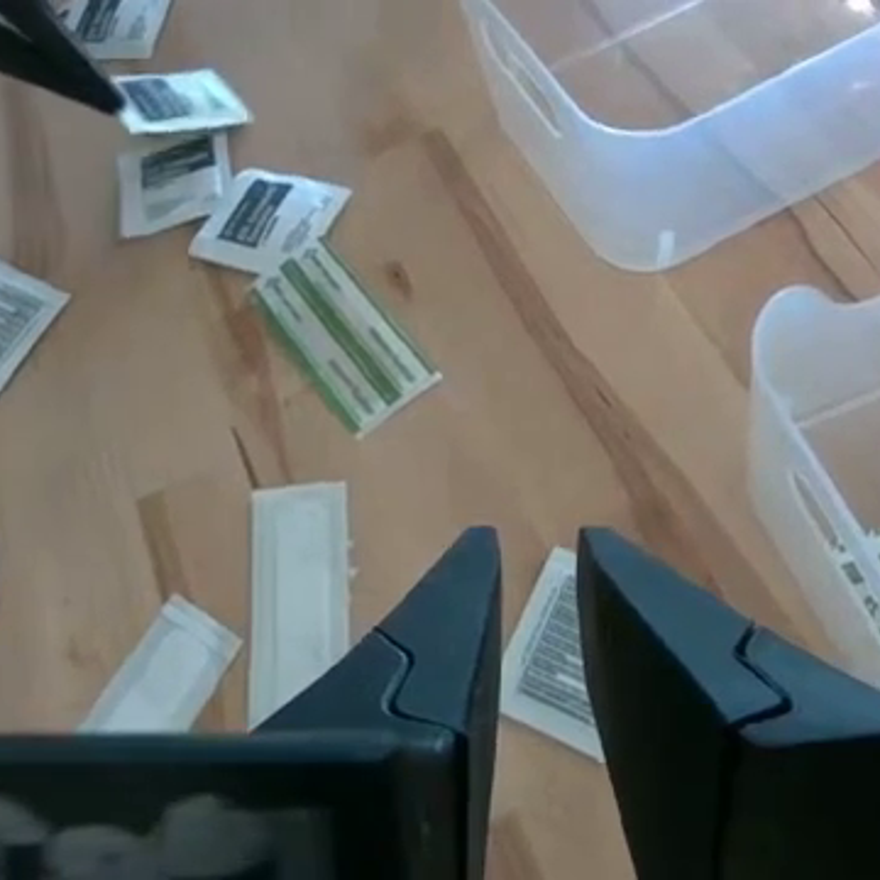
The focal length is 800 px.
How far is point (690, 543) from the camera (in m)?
0.261
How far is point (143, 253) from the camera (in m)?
0.352
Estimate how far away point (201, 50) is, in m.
0.405
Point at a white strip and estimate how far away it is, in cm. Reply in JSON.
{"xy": [299, 512], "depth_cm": 28.7}
